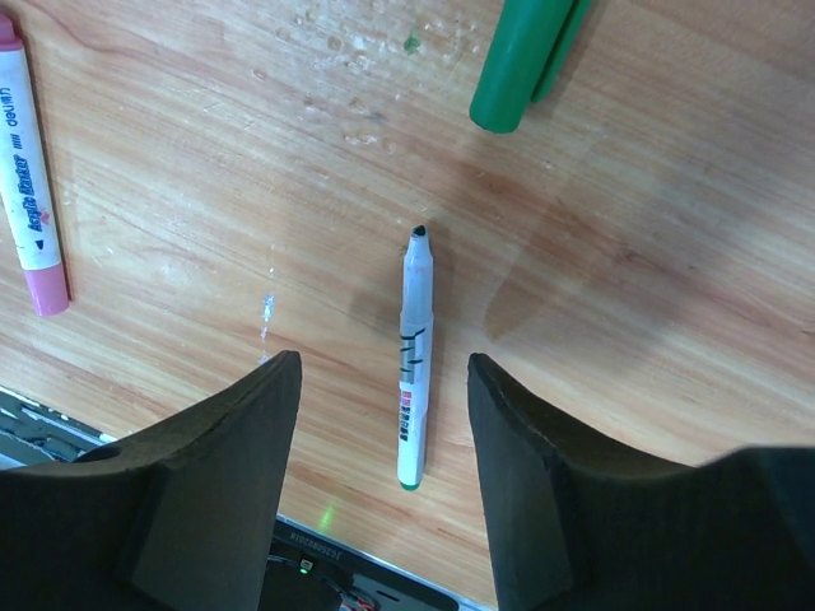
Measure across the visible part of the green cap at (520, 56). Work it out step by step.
Actual span ≈ 1.4 cm
Opposite edges: (491, 43), (557, 74)
Span in pixels = √((557 − 491)² + (74 − 43)²) = 73 px
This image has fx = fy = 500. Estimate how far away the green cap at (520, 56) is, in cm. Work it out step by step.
Depth = focal length × actual span ÷ span in pixels = 500 × 1.4 ÷ 73 = 9.6 cm
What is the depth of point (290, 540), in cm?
30.7
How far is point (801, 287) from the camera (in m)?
0.112
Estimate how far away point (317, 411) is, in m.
0.210
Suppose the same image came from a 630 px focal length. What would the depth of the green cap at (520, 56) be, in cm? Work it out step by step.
Depth = focal length × actual span ÷ span in pixels = 630 × 1.4 ÷ 73 = 12.1 cm
